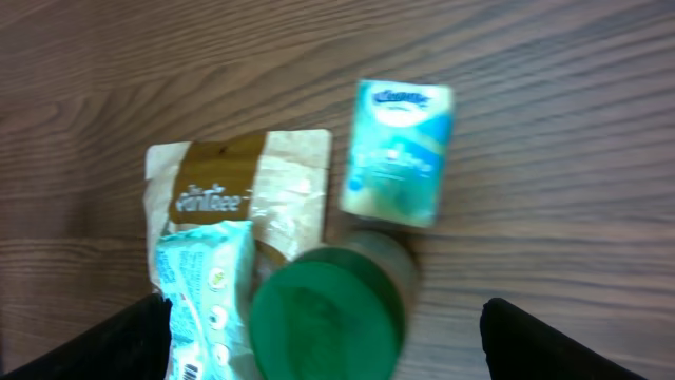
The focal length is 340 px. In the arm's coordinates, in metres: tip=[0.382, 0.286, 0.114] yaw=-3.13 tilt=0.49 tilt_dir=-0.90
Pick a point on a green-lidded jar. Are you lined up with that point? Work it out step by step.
Green-lidded jar: at (331, 306)
Where the gripper would land: (371, 268)
Offset right in the image ≈ -0.013 m
Offset up in the image ≈ -0.014 m
Image right, in the arm's axes = (cos(yaw), sin(yaw)) = (cos(-3.13), sin(-3.13)) = (-1.000, -0.012)
Image up, in the arm's axes = (-sin(yaw), cos(yaw)) = (0.012, -1.000)
Move = offset right × image right + offset up × image up = -0.013 × (-1.000, -0.012) + (-0.014) × (0.012, -1.000) = (0.013, 0.014) m
New position = tip + move = (0.382, 0.286) + (0.013, 0.014) = (0.395, 0.300) m
Length of the move = √(0.013² + 0.014²) = 0.019 m
Lined up (within 0.02 m)? 0.019 < 0.02, so yes
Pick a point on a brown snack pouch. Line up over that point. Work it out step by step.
Brown snack pouch: at (251, 177)
Where the gripper would land: (371, 268)
Offset right in the image ≈ -0.088 m
Offset up in the image ≈ 0.035 m
Image right, in the arm's axes = (cos(yaw), sin(yaw)) = (cos(-3.13), sin(-3.13)) = (-1.000, -0.012)
Image up, in the arm's axes = (-sin(yaw), cos(yaw)) = (0.012, -1.000)
Move = offset right × image right + offset up × image up = -0.088 × (-1.000, -0.012) + 0.035 × (0.012, -1.000) = (0.088, -0.034) m
New position = tip + move = (0.382, 0.286) + (0.088, -0.034) = (0.470, 0.252) m
Length of the move = √(0.088² + (-0.034)²) = 0.094 m
Lined up before the move (within 0.02 m)? 0.094 ≥ 0.02, so no
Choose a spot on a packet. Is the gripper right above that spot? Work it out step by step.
Packet: at (402, 128)
Where the gripper would land: (371, 268)
Offset right in the image ≈ 0.007 m
Offset up in the image ≈ 0.062 m
Image right, in the arm's axes = (cos(yaw), sin(yaw)) = (cos(-3.13), sin(-3.13)) = (-1.000, -0.012)
Image up, in the arm's axes = (-sin(yaw), cos(yaw)) = (0.012, -1.000)
Move = offset right × image right + offset up × image up = 0.007 × (-1.000, -0.012) + 0.062 × (0.012, -1.000) = (-0.006, -0.062) m
New position = tip + move = (0.382, 0.286) + (-0.006, -0.062) = (0.376, 0.224) m
Length of the move = √((-0.006)² + (-0.062)²) = 0.062 m
Lined up (within 0.02 m)? 0.062 ≥ 0.02, so no
